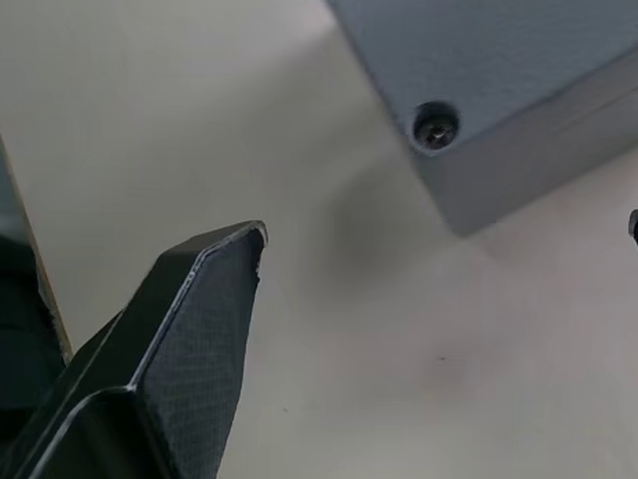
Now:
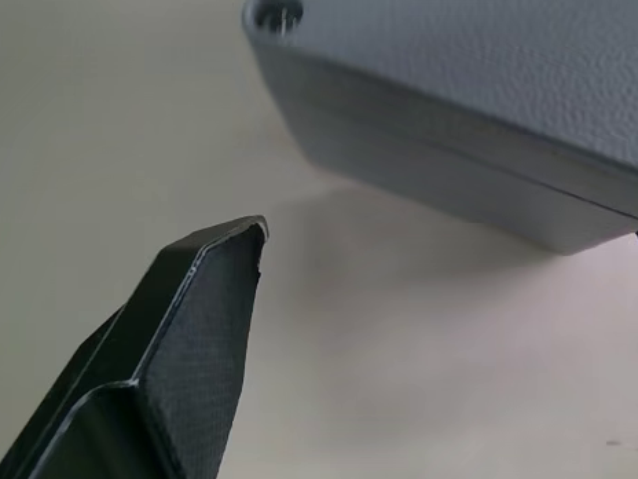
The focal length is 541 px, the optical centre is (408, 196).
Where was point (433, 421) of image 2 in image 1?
[613, 363]
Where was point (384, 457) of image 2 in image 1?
[582, 409]
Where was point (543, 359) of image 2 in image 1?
out of view
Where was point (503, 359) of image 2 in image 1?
out of view
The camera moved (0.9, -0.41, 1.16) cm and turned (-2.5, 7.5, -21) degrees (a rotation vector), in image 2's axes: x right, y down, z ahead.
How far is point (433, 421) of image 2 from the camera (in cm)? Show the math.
Same point in image 1: (613, 363)
Lens distortion: small
With the camera's turn undone = (613, 363) rotated by (2.5, -7.5, 21) degrees = (470, 380)
Disparity in y = 380 - 421 = -41 px
Pixels from centre = 380 - 196 = 184 px
Depth = (focal length * move down - pixels from centre * move ahead) / disparity = (541 * (-0.41) - 184 * 1.16) / (-41) = (-221.81 - 213.44) / (-41) = -435.25 / (-41) = 10.6 cm
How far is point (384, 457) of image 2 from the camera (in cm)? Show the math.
Same point in image 1: (582, 409)
Lens distortion: small
With the camera's turn undone = (582, 409) rotated by (2.5, -7.5, 21) degrees = (427, 412)
Disparity in y = 412 - 457 = -45 px
Pixels from centre = 412 - 196 = 216 px
Depth = (focal length * move down - pixels from centre * move ahead) / disparity = (541 * (-0.41) - 216 * 1.16) / (-45) = (-221.81 - 250.56) / (-45) = -472.37 / (-45) = 10.5 cm
